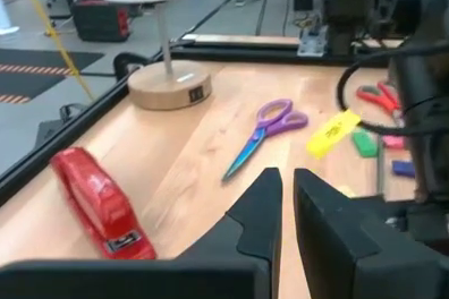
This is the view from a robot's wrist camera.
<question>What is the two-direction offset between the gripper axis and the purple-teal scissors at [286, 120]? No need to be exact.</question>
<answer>3 centimeters to the right, 12 centimeters down</answer>
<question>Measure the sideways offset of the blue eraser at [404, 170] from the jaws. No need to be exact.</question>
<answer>16 centimeters to the right</answer>
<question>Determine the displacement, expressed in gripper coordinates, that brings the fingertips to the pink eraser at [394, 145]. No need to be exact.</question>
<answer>17 centimeters to the right, 13 centimeters down, 34 centimeters forward</answer>
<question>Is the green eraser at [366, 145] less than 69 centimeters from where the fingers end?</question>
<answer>yes</answer>
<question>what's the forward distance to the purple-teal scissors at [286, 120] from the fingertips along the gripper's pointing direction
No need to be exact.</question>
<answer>around 40 centimeters</answer>
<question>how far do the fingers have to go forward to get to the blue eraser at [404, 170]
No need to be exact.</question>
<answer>around 28 centimeters</answer>
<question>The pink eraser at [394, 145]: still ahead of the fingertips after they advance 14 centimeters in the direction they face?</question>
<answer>yes</answer>
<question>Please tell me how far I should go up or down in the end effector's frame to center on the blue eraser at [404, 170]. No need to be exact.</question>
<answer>14 centimeters down</answer>
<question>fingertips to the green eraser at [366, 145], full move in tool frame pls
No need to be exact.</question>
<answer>13 centimeters to the right, 13 centimeters down, 34 centimeters forward</answer>
